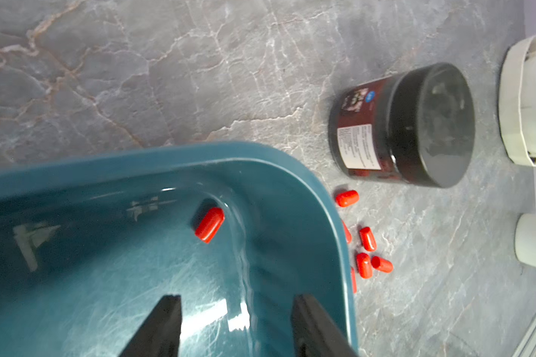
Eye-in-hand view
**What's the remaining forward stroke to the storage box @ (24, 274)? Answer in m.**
About 0.013 meters.

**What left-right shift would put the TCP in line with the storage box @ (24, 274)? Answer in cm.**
8.7 centimeters left.

